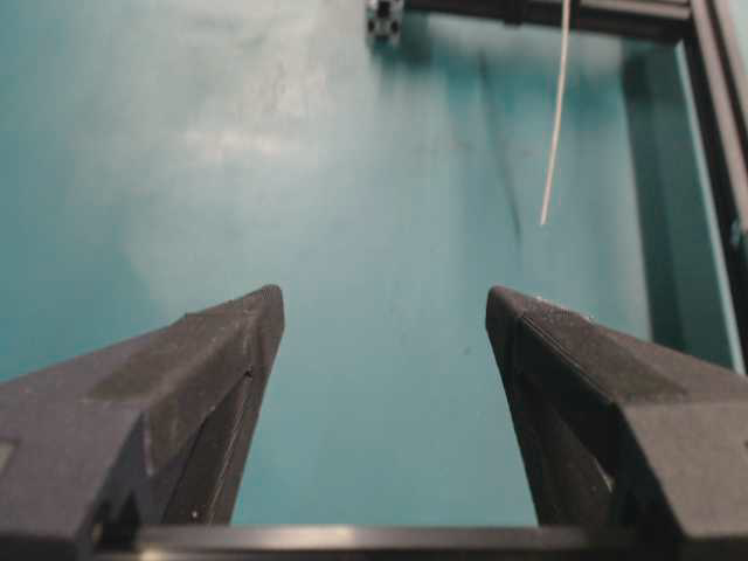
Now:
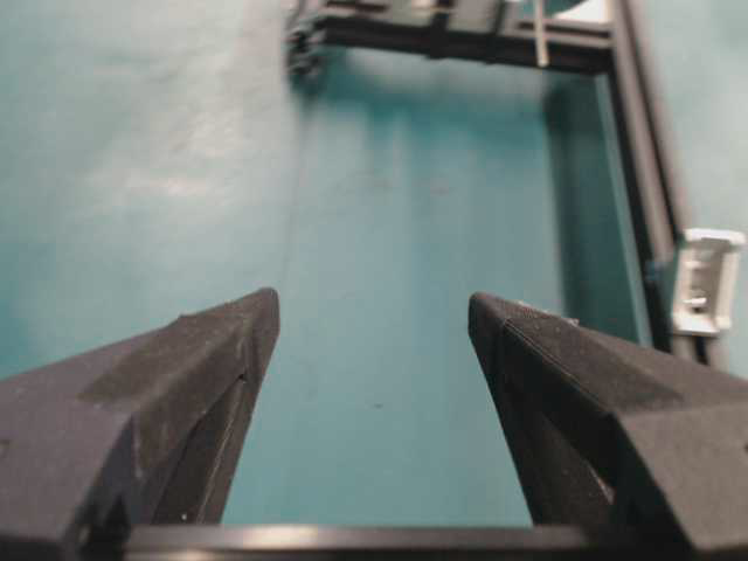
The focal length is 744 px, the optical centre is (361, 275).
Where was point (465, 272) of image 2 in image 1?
[546, 232]
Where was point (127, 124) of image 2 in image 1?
[219, 85]
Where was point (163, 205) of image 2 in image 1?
[255, 162]
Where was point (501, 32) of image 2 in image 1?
[581, 1]
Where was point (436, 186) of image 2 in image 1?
[516, 150]
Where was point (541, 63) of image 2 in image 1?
[621, 32]
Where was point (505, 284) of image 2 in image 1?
[585, 245]
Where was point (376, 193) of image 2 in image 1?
[458, 155]
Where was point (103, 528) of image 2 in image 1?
on the gripper
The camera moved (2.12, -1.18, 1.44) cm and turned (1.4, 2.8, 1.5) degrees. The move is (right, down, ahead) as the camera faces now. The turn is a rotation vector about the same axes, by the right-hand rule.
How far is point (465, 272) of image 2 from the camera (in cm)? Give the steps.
Same point in image 1: (546, 232)
Lens distortion: small
With the camera's turn undone = (546, 232) rotated by (-1.4, -2.8, -1.5) degrees = (507, 246)
Shift in x = 507 - 465 = 42 px
Pixels from centre = 507 - 361 = 146 px
Depth = (focal length · move right - pixels from centre · move ahead) / shift = (744 · 2.12 - 146 · 1.44) / 42 = (1577.28 - 210.24) / 42 = 1367.04 / 42 = 32.5 cm
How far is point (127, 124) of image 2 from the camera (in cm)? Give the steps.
Same point in image 1: (219, 85)
Lens distortion: small
With the camera's turn undone = (219, 85) rotated by (-1.4, -2.8, -1.5) degrees = (177, 107)
Shift in x = 177 - 127 = 50 px
Pixels from centre = 177 - 361 = -184 px
Depth = (focal length · move right - pixels from centre · move ahead) / shift = (744 · 2.12 - (-184) · 1.44) / 50 = (1577.28 - (-264.96)) / 50 = 1842.24 / 50 = 36.8 cm
